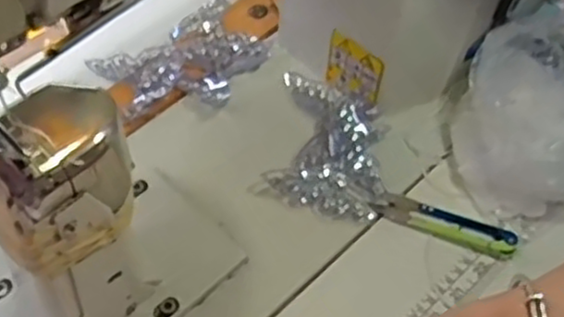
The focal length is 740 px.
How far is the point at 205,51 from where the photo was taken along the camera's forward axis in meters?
0.600

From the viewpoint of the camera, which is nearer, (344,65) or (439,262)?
(439,262)

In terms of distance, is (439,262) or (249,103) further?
(249,103)

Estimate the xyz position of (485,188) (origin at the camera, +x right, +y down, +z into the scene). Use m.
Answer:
(0.143, 0.021, 0.525)

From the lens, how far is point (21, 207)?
0.333m

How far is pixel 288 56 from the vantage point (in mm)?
613

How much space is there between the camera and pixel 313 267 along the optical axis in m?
0.497

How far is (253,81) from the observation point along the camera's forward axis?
58.7 cm

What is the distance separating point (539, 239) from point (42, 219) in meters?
0.334

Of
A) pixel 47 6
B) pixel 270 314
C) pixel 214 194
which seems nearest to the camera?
pixel 47 6

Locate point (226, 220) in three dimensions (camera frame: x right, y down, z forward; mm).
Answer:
(-39, 44, 520)

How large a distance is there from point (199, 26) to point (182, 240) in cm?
20.1

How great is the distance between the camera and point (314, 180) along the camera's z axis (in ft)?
1.746

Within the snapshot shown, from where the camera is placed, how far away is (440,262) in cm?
50.2

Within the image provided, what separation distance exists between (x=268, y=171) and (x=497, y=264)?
0.554ft

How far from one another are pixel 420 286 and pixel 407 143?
123mm

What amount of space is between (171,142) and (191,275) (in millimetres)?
114

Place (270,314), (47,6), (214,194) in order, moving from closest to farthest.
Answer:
(47,6), (270,314), (214,194)

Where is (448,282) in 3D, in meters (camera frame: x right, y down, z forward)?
(0.109, 0.082, 0.492)

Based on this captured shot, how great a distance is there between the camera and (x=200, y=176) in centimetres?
53.8

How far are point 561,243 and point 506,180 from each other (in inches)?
2.26

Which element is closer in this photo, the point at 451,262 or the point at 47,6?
the point at 47,6

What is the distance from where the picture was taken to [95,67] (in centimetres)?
59.1
